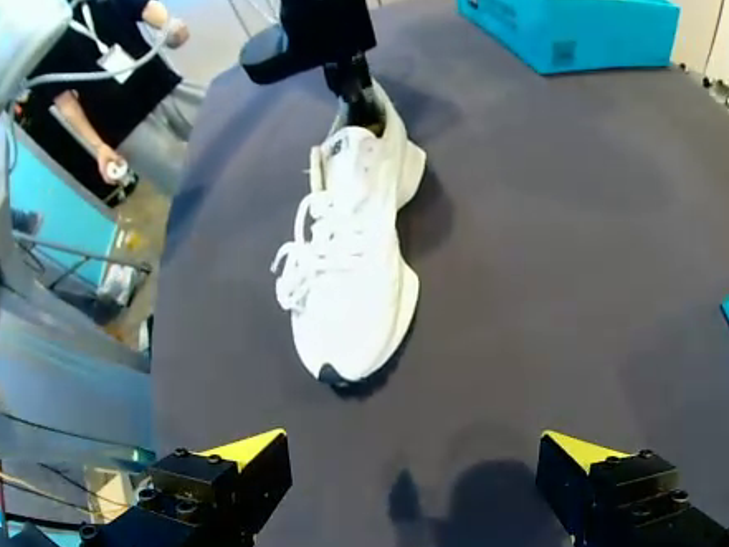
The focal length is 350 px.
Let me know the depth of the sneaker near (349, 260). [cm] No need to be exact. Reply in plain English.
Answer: Approximately 27 centimeters.
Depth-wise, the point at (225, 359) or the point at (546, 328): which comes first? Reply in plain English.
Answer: The point at (546, 328) sits closer.
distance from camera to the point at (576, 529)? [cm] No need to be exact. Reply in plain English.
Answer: Its depth is about 6 centimeters.
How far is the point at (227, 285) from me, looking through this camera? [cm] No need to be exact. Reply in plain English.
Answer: Looks like 40 centimeters.
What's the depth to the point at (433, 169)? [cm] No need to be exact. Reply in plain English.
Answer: 38 centimeters from the camera.
